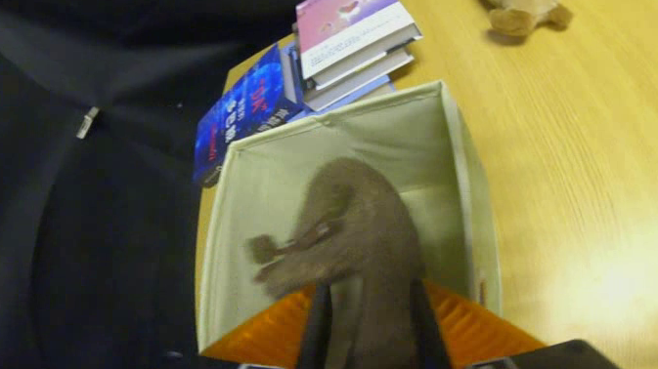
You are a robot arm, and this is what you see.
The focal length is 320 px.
**Question:** Tell me: the blue book at (245, 116) or the point at (123, 244), which is nearer the camera?
**Answer:** the blue book at (245, 116)

**Question:** When you look at this picture and think about how far things are from the camera, which would you say is nearer, the point at (284, 207) or the point at (112, 187)?
**Answer:** the point at (284, 207)

**Question:** How far into the scene is the point at (313, 22), counting from the camera? No need to be exact.
**Answer:** 43 centimetres

**Question:** what is distance of the wooden table at (645, 145) to the camera
No need to be exact.
**Answer:** 20 centimetres

**Question:** Distance from camera to the point at (583, 329): does it exceed 40 centimetres?
**Answer:** no

**Question:** Please tell me the depth of the point at (404, 130) as seen from the camera. No need to be exact.
**Answer:** 23 centimetres

**Question:** What's the as-the-crow-flies distance from the wooden table at (645, 145) to the blue book at (245, 116)? No need to be exact.
**Answer:** 57 centimetres

